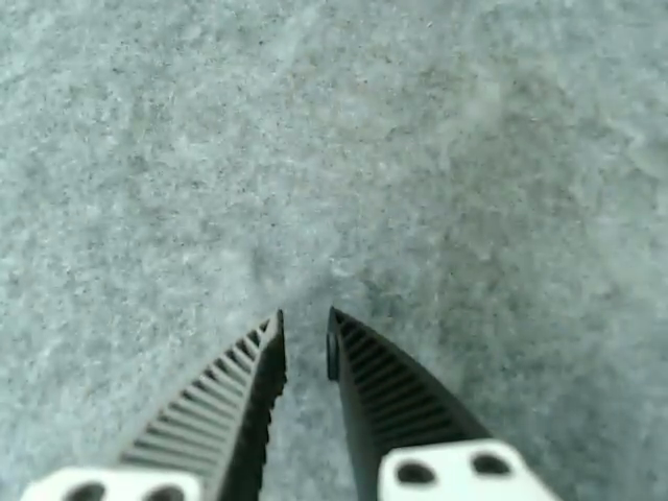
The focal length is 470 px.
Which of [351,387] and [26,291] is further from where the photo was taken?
[26,291]

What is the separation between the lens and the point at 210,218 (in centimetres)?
15.6

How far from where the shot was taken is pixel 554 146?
0.154 meters

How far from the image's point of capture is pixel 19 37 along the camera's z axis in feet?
0.557

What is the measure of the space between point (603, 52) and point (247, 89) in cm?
12.0

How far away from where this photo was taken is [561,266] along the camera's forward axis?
14.4 cm

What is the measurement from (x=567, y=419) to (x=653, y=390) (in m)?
0.028

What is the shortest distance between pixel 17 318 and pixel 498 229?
0.157m

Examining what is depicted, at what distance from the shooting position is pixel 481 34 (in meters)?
0.162

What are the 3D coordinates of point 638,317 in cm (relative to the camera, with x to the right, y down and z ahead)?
(9.4, 2.1, 14.2)

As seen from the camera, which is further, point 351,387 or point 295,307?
point 295,307

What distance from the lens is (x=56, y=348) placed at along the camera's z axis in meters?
0.153

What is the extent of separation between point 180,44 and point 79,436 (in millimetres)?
134

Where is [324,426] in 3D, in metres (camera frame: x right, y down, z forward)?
(0.000, 0.054, 0.144)

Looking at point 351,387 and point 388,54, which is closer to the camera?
point 351,387

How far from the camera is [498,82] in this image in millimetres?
159

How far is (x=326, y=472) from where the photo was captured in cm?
14.3

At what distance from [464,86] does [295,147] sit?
6.0cm

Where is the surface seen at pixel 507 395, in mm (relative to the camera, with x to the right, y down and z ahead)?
(54, 43, 139)

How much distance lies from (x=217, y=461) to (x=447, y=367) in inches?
3.28

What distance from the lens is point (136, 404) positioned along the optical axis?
149mm
